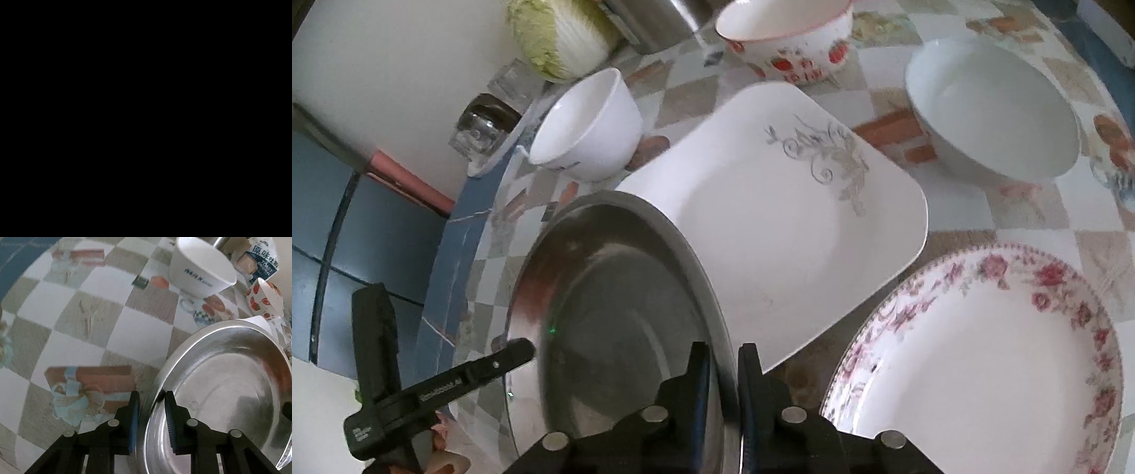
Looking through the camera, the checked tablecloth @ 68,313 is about 147 mm away.
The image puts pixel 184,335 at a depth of 184 mm.
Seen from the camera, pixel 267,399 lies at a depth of 148 mm.
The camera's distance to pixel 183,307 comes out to 199 mm.
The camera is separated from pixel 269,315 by 227 mm.
